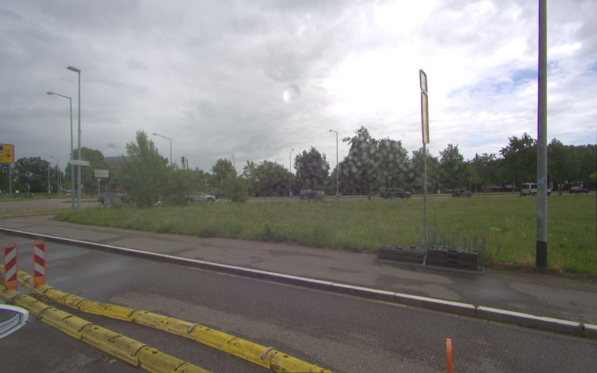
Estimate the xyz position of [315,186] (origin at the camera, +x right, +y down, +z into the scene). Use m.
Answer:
(4.11, -1.35, 75.77)

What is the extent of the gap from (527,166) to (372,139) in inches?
1107

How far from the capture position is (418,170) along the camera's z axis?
76359 millimetres

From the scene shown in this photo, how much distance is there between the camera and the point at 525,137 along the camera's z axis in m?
51.2

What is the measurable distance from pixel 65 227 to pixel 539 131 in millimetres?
15903

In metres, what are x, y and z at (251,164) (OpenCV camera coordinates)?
(-10.98, -6.09, 70.54)

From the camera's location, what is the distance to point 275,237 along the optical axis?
27.8 ft

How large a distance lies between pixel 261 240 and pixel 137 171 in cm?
1814

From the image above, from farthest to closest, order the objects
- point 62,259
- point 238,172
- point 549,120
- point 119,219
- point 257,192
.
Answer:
point 257,192 → point 238,172 → point 119,219 → point 62,259 → point 549,120

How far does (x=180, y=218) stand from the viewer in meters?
12.1

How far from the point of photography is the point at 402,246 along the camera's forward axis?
20.1ft

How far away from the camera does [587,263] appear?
5.67 metres

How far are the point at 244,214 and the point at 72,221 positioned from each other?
27.0 feet

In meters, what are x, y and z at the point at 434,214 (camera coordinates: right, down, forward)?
(8.27, 1.33, 18.62)

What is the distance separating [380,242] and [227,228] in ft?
16.9

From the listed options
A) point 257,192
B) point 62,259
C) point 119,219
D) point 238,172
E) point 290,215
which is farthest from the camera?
point 257,192

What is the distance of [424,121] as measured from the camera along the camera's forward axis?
542cm

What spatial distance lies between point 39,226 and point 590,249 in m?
18.6

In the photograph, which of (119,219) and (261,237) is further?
(119,219)

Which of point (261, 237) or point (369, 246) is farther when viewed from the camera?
point (261, 237)

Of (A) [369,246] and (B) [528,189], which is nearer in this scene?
(A) [369,246]

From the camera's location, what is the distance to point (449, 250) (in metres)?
5.61

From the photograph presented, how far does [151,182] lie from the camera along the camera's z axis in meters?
23.6
